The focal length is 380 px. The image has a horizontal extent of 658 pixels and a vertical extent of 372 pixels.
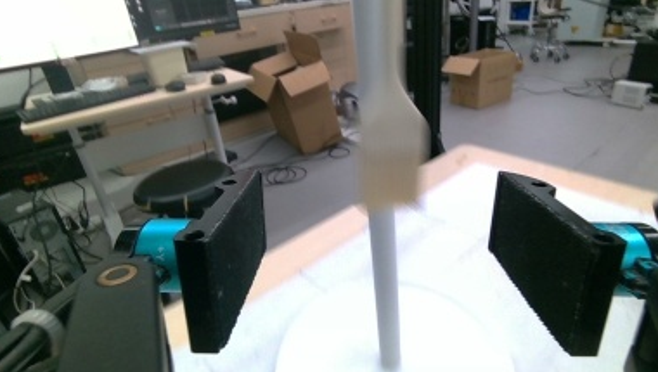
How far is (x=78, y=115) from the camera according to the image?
1267 millimetres

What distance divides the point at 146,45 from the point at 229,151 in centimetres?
94.5

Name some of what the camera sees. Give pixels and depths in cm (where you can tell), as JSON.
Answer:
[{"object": "blurred spatula blade", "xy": [392, 153]}, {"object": "pole", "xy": [385, 289], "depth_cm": 29.0}]

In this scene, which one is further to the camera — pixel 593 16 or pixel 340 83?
pixel 593 16

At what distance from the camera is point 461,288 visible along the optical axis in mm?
415

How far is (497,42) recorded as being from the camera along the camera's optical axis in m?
4.261

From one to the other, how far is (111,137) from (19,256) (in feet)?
1.923

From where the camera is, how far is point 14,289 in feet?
4.396

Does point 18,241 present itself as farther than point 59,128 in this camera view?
Yes

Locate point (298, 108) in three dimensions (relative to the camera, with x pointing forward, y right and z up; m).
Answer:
(2.154, -0.173, 0.449)

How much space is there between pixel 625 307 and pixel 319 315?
0.309m

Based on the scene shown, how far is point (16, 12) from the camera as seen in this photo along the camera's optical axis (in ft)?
4.245

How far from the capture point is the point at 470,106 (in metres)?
2.828

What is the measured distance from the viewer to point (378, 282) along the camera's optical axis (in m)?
0.288

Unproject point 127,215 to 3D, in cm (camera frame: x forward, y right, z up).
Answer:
(188.8, -100.0, -14.5)

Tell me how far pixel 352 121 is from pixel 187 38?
1230 mm

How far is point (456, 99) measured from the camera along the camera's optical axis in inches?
114.08

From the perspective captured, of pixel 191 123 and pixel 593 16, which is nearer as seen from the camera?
pixel 191 123
